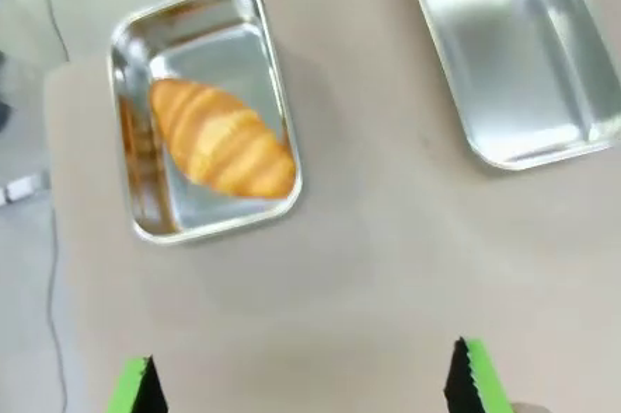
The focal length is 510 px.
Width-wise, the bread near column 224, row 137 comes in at 0.067 m.
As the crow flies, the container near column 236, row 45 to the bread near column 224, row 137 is 0.099 m.
